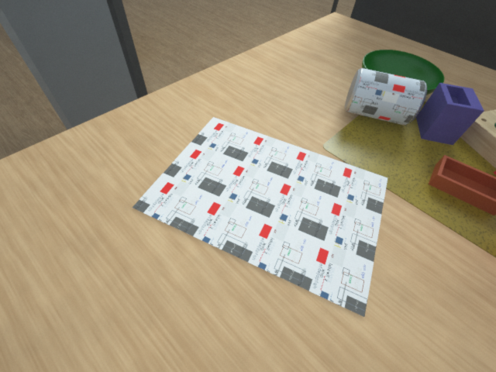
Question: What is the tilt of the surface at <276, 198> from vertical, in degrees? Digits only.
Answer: 90

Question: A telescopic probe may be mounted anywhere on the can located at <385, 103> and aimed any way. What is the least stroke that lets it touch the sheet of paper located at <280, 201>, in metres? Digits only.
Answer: 0.11

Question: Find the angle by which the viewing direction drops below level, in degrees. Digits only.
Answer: 52

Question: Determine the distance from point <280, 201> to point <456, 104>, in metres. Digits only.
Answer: 0.31

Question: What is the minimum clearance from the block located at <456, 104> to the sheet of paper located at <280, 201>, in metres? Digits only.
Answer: 0.13

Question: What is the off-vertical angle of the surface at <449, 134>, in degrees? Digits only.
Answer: 0

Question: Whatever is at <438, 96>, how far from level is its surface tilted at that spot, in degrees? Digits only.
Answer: 90

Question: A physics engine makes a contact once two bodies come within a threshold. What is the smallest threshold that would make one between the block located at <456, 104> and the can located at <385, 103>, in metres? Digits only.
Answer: 0.02

